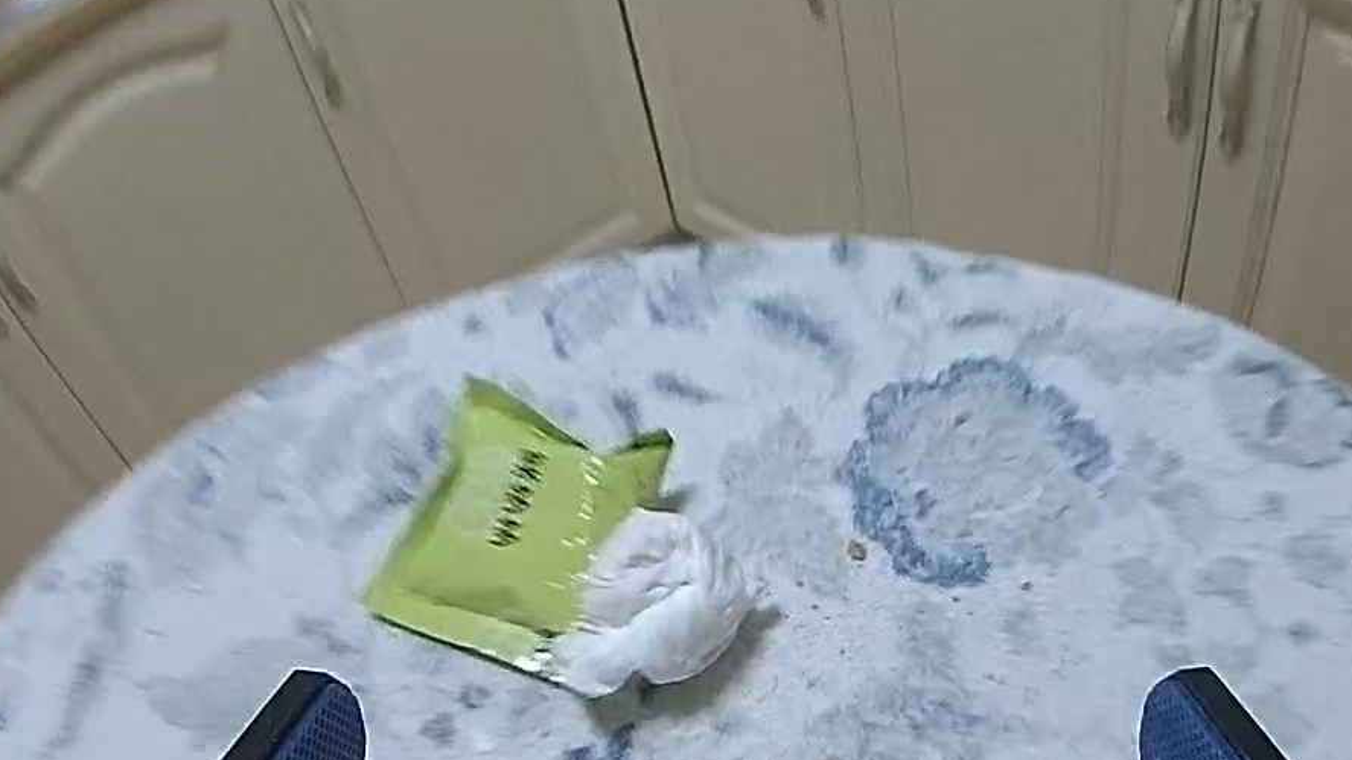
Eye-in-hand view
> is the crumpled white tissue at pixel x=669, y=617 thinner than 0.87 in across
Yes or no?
no
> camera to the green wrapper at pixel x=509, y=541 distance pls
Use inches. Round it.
The depth is 10 in.
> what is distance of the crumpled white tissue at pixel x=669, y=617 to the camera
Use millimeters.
It's roughly 211 mm from the lens.
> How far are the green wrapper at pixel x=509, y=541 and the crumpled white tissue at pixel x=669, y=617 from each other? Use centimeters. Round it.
Straight line: 6 cm.
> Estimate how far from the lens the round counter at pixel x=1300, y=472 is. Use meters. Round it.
0.24 m or so.
